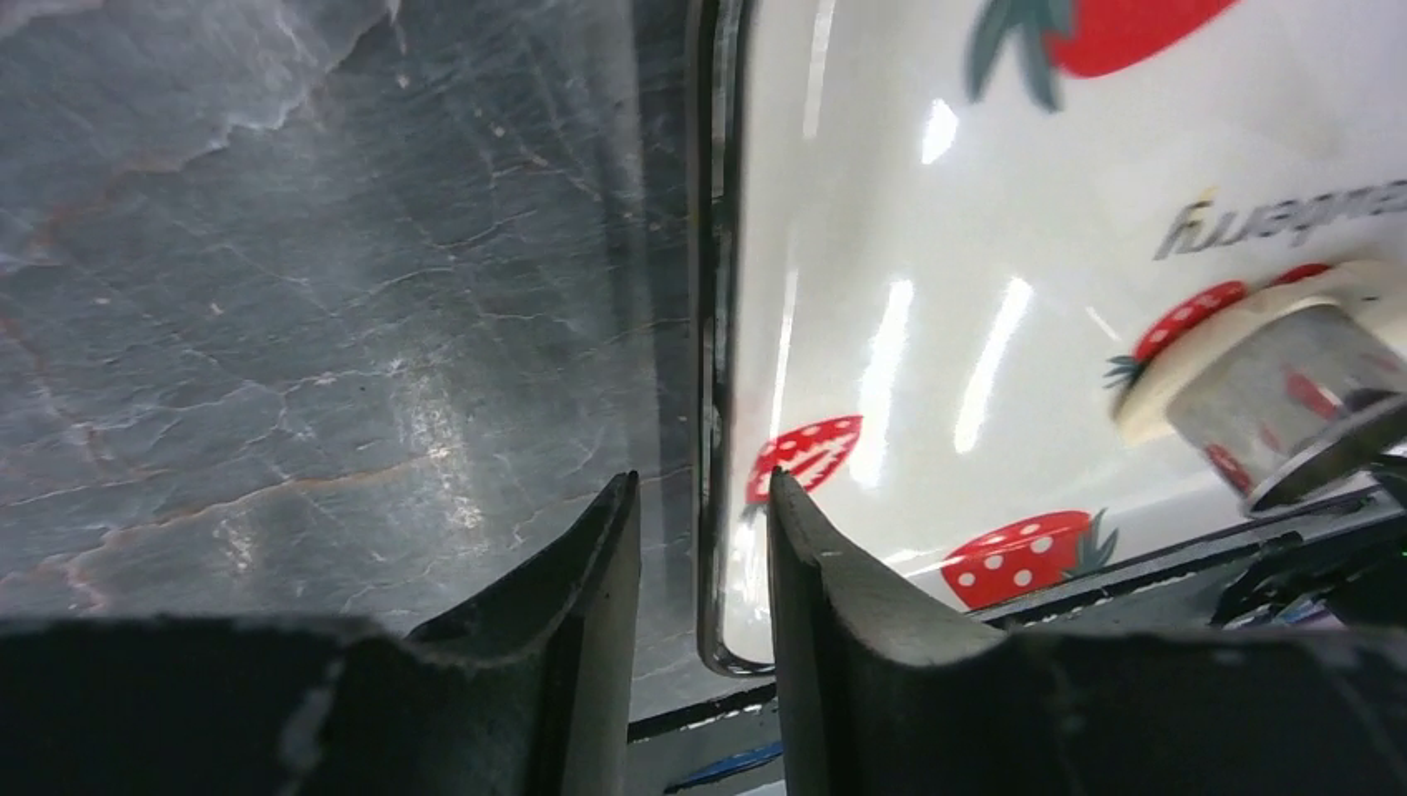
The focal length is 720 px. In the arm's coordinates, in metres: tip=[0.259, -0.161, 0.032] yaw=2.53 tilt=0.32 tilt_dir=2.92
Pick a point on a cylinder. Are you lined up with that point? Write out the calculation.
Cylinder: at (1291, 410)
Going straight down, the gripper lands at: (671, 401)
Gap right in the picture: about 0.165 m
Gap up in the picture: about -0.019 m
Picture right, in the arm's axes = (cos(yaw), sin(yaw)) = (cos(2.53), sin(2.53)) = (-0.819, 0.574)
Picture up, in the arm's axes = (-sin(yaw), cos(yaw)) = (-0.574, -0.819)
Move = gap right * picture right + gap up * picture up = 0.165 * (-0.819, 0.574) + (-0.019) * (-0.574, -0.819) = (-0.124, 0.110) m
New position = tip + move = (0.259, -0.161) + (-0.124, 0.110) = (0.135, -0.051) m
Length of the move = sqrt((-0.124)^2 + 0.110^2) = 0.166 m
Lined up (within 0.02 m)? 0.166 >= 0.02, so no
